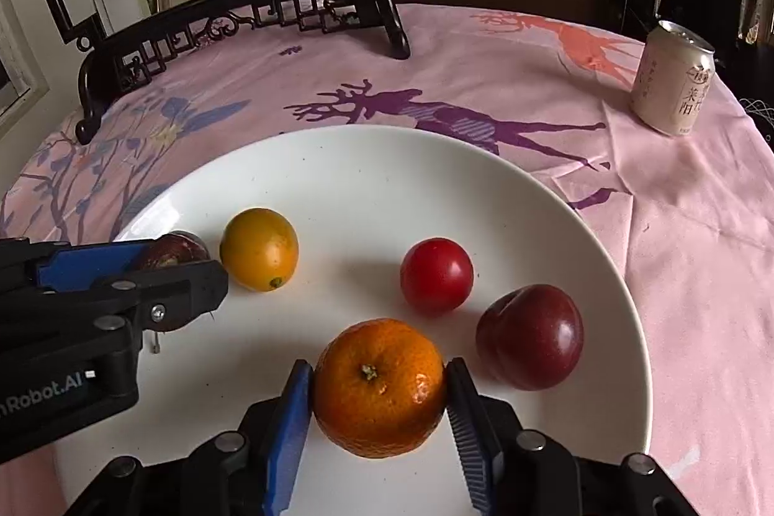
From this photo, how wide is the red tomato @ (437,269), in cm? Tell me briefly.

Roughly 2.9 cm.

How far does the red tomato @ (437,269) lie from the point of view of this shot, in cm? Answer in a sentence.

It's 14.4 cm away.

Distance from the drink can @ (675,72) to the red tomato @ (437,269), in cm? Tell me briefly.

Roughly 26.1 cm in a straight line.

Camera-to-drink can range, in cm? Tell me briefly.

Around 19.9 cm.

